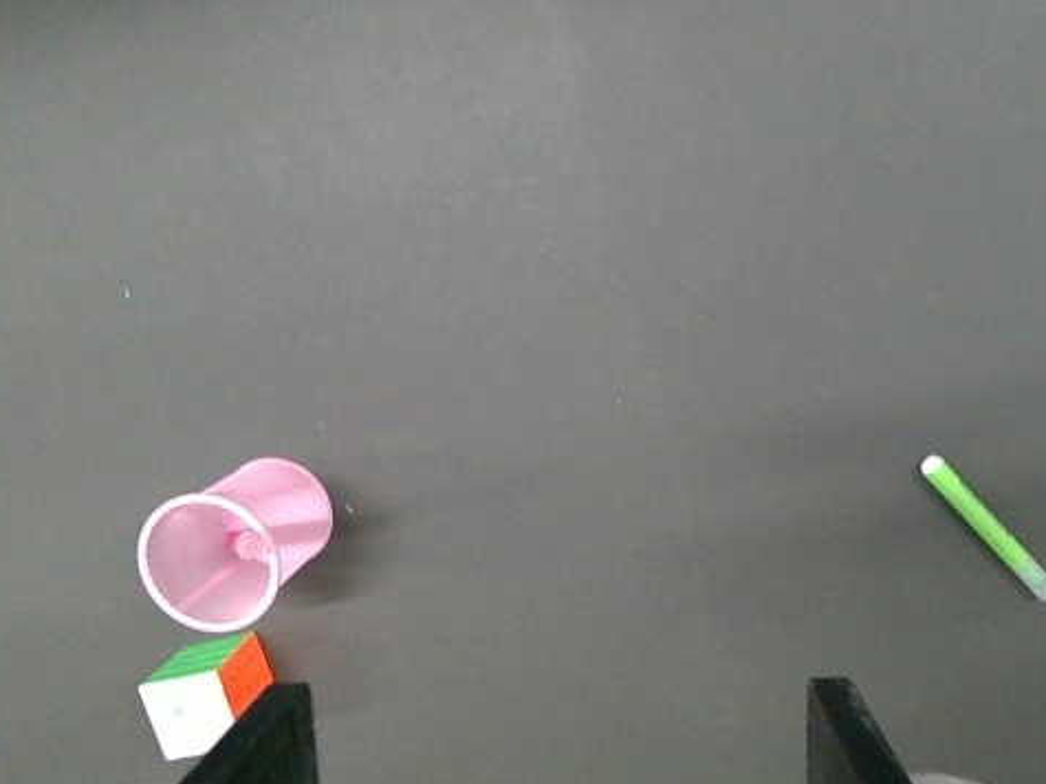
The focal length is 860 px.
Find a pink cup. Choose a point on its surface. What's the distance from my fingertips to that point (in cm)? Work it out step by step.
Where the fingertips would meet: at (563, 735), depth ~ 16.4 cm
Pink cup: at (216, 551), depth ~ 57.3 cm
Ahead = object depth - fingertip depth = 57.3 - 16.4 = 40.9 cm
Right of the fingertips ~ -25.9 cm
Down from the fingertips ~ 3.2 cm
Total distance = sqrt(ahead**2 + right**2 + down**2) = sqrt(40.9**2 + (-25.9)**2 + 3.2**2) = 48.5 cm
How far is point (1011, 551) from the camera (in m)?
0.568
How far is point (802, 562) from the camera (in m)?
0.594
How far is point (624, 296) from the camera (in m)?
0.562
